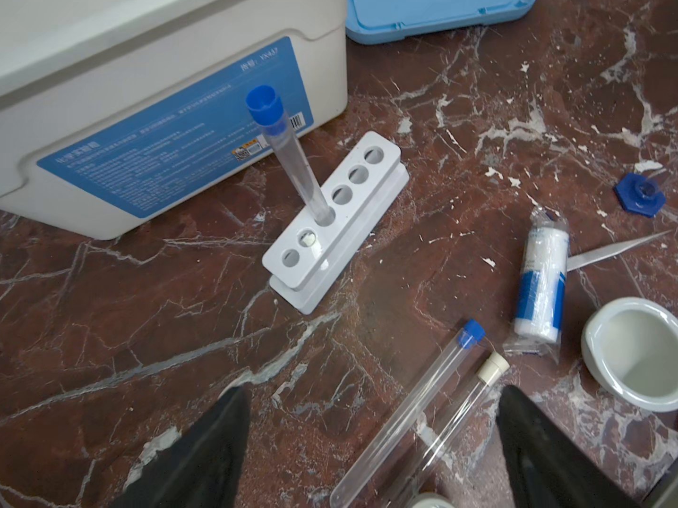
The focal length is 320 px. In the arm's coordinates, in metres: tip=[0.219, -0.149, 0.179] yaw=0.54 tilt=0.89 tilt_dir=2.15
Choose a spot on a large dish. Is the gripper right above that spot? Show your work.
Large dish: at (641, 353)
Where the gripper would land: (379, 387)
Offset right in the image: about 0.201 m
Offset up in the image: about 0.020 m
Image right, in the arm's axes = (cos(yaw), sin(yaw)) = (cos(0.54), sin(0.54)) = (0.858, 0.514)
Image up, in the arm's axes = (-sin(yaw), cos(yaw)) = (-0.514, 0.858)
Move = offset right * image right + offset up * image up = 0.201 * (0.858, 0.514) + 0.020 * (-0.514, 0.858) = (0.162, 0.120) m
New position = tip + move = (0.219, -0.149) + (0.162, 0.120) = (0.381, -0.029) m
Distance to move = sqrt(0.162^2 + 0.120^2) = 0.202 m
Lined up (within 0.02 m)? 0.202 >= 0.02, so no
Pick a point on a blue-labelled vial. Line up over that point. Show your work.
Blue-labelled vial: at (540, 279)
Where the gripper would land: (379, 387)
Offset right in the image: about 0.127 m
Offset up in the image: about 0.071 m
Image right, in the arm's axes = (cos(yaw), sin(yaw)) = (cos(0.54), sin(0.54)) = (0.858, 0.514)
Image up, in the arm's axes = (-sin(yaw), cos(yaw)) = (-0.514, 0.858)
Move = offset right * image right + offset up * image up = 0.127 * (0.858, 0.514) + 0.071 * (-0.514, 0.858) = (0.072, 0.126) m
New position = tip + move = (0.219, -0.149) + (0.072, 0.126) = (0.291, -0.023) m
Distance to move = sqrt(0.072^2 + 0.126^2) = 0.145 m
Lined up before moving (within 0.02 m)? 0.145 >= 0.02, so no
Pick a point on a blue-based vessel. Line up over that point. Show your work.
Blue-based vessel: at (641, 192)
Where the gripper would land: (379, 387)
Offset right in the image: about 0.246 m
Offset up in the image: about 0.152 m
Image right, in the arm's axes = (cos(yaw), sin(yaw)) = (cos(0.54), sin(0.54)) = (0.858, 0.514)
Image up, in the arm's axes = (-sin(yaw), cos(yaw)) = (-0.514, 0.858)
Move = offset right * image right + offset up * image up = 0.246 * (0.858, 0.514) + 0.152 * (-0.514, 0.858) = (0.133, 0.257) m
New position = tip + move = (0.219, -0.149) + (0.133, 0.257) = (0.352, 0.108) m
Distance to move = sqrt(0.133^2 + 0.257^2) = 0.289 m
Lined up before moving (within 0.02 m)? 0.289 >= 0.02, so no
